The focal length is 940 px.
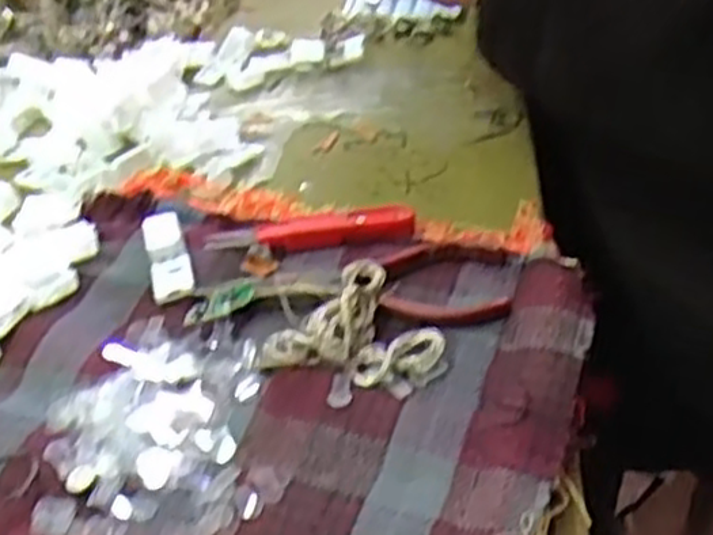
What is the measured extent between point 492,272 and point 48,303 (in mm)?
223

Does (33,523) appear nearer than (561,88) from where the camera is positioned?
Yes

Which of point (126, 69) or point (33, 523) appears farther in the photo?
point (126, 69)

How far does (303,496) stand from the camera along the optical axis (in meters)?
0.377

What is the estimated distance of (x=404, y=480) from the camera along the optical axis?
376 millimetres

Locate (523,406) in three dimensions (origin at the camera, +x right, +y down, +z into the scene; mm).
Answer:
(70, 58, 394)

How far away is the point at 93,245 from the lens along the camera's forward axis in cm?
50.5

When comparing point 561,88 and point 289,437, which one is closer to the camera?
point 289,437

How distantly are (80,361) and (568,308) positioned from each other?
0.749 ft

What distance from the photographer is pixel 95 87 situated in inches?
26.32

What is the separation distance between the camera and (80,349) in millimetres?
452

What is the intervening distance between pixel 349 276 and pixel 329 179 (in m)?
0.145

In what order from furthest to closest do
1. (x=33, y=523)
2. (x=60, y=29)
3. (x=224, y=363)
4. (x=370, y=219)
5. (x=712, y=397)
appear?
1. (x=60, y=29)
2. (x=712, y=397)
3. (x=370, y=219)
4. (x=224, y=363)
5. (x=33, y=523)

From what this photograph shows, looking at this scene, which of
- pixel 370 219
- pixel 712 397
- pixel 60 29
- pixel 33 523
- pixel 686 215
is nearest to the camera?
pixel 33 523

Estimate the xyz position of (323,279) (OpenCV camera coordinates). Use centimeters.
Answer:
(-1.6, 0.6, 46.2)

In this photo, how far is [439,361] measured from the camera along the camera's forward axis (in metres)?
0.417

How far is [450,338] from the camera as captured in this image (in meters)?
0.430

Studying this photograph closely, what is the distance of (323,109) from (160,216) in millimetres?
190

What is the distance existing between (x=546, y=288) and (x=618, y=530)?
709 millimetres

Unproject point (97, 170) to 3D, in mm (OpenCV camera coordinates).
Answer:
(-162, -61, 598)

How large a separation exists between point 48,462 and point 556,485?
8.26 inches

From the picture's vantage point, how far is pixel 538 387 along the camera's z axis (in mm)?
402

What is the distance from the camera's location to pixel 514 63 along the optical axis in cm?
58.1
